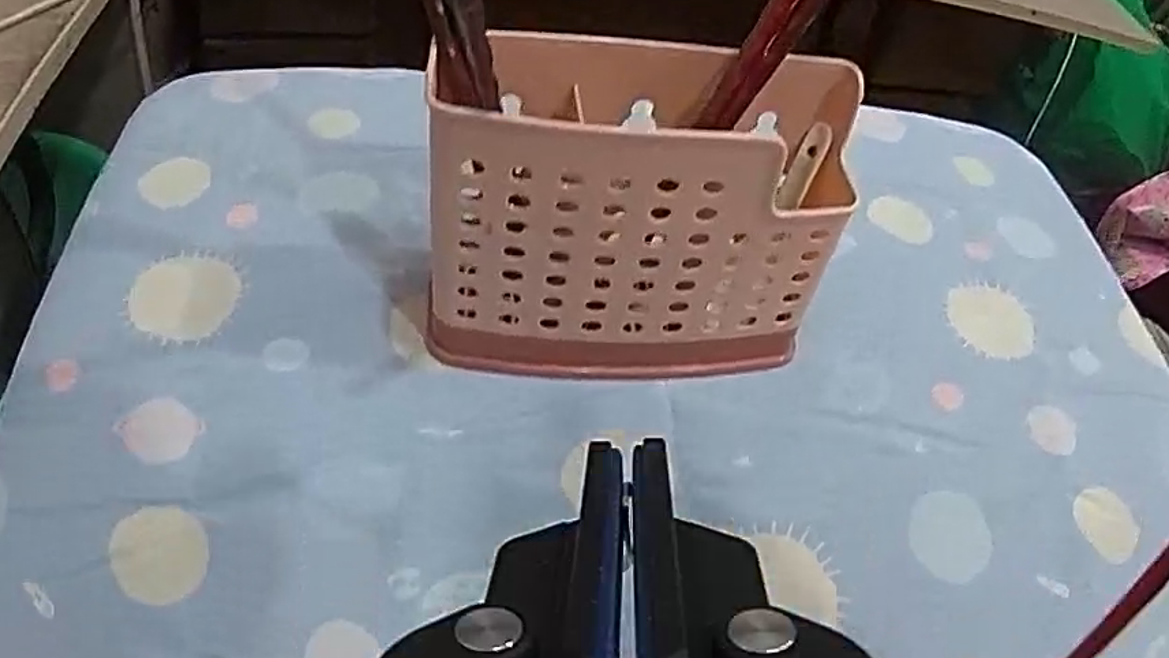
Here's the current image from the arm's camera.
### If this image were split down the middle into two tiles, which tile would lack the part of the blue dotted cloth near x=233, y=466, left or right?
right

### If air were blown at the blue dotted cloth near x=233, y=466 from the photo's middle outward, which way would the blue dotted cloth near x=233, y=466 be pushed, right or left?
left

